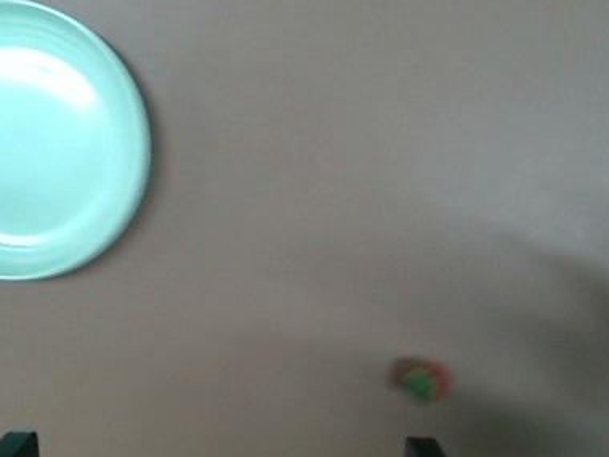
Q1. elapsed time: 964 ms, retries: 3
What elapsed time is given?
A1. The elapsed time given is 964 ms.

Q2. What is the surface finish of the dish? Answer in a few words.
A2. Smooth and glossy

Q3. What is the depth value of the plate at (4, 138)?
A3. 444 millimeters

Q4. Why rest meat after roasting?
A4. Resting helps the meat hold on to its juices when it is cut.

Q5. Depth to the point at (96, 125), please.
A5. 448 millimeters

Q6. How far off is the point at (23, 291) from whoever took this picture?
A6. 465 millimeters

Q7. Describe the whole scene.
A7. A pale turquoise plate is partly in view at the upper left of a plain grey-brown surface. A small, blurry red and green object lies toward the lower right. Two dark tips show at the bottom edge, probably the gripper's fingers, and there is a soft shadow on the right.

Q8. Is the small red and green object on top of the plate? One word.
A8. No

